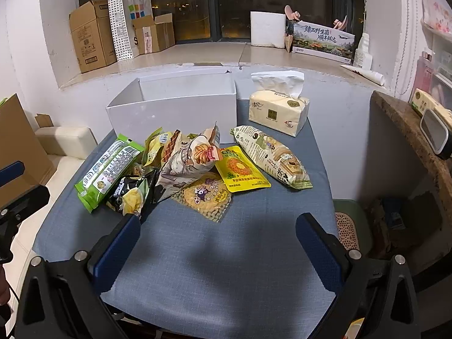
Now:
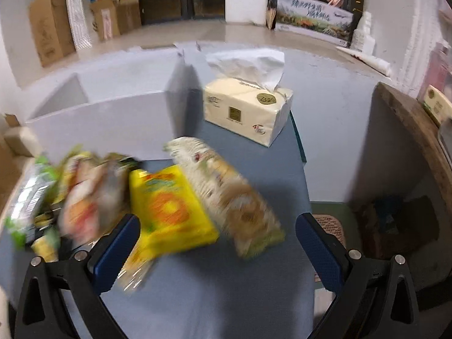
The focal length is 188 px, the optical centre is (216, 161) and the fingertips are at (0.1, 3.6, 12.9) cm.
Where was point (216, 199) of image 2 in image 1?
[271, 157]
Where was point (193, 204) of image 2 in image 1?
[252, 167]
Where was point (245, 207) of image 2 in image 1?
[289, 159]
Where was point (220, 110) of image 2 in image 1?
[261, 112]
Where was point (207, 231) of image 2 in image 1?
[264, 181]
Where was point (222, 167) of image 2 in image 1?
[272, 140]
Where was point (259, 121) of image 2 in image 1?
[289, 118]
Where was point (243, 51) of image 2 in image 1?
[276, 71]
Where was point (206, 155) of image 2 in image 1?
[262, 134]
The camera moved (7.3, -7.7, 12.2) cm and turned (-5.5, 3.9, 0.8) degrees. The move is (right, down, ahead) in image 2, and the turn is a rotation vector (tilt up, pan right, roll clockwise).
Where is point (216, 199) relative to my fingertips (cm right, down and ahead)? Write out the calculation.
Match in image 1: (271, 157)
Lens distortion: small
Without the rotation = (271, 157) rotated by (5.5, -3.9, -0.8) degrees = (257, 138)
Disparity in y = 138 - 199 = -61 px
Pixels from centre = 138 - 161 = -23 px
Depth = (focal length * move down - pixels from centre * move ahead) / disparity = (188 * (-7.7) - (-23) * 12.2) / (-61) = (-1447.6 - (-280.6)) / (-61) = -1167 / (-61) = 19.1 cm
Right of the camera = (x - centre x) * depth / focal length = (216 - 216) * 19.1 / 188 = 0.0 cm
Down from the camera = (y - centre y) * depth / focal length = (199 - 161) * 19.1 / 188 = 3.9 cm
From the fingertips = (right, down, depth) - fingertips = (0.0, 3.9, 19.1) - (0.1, 3.6, 12.9) = (-0.1, 0.3, 6.2) cm
Between the fingers? no
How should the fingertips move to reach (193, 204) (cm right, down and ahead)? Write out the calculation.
Match in image 1: (252, 167)
Lens distortion: small
Without the rotation = (252, 167) rotated by (5.5, -3.9, -0.8) degrees = (239, 149)
Disparity in y = 149 - 204 = -55 px
Pixels from centre = 149 - 161 = -12 px
Depth = (focal length * move down - pixels from centre * move ahead) / disparity = (188 * (-7.7) - (-12) * 12.2) / (-55) = (-1447.6 - (-146.4)) / (-55) = -1301.2 / (-55) = 23.7 cm
Right of the camera = (x - centre x) * depth / focal length = (193 - 216) * 23.7 / 188 = -2.9 cm
Down from the camera = (y - centre y) * depth / focal length = (204 - 161) * 23.7 / 188 = 5.4 cm
From the fingertips = (right, down, depth) - fingertips = (-2.9, 5.4, 23.7) - (0.1, 3.6, 12.9) = (-3.0, 1.8, 10.8) cm
Between the fingers? no
